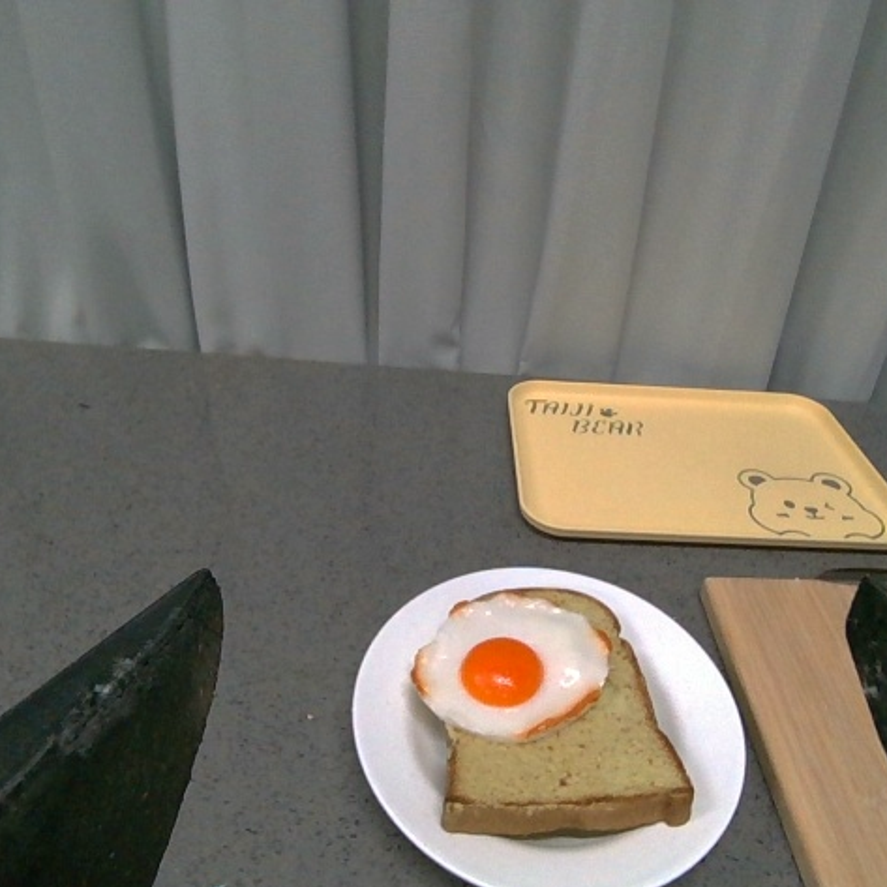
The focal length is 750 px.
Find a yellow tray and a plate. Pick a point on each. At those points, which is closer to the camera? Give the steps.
Yellow tray: pixel (617, 460), depth ≈ 63.7 cm
Plate: pixel (396, 732), depth ≈ 37.0 cm
Comparison: 37.0 < 63.7
Closer to the camera: plate
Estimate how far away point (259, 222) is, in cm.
68.1
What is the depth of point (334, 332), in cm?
74.4
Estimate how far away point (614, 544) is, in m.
0.55
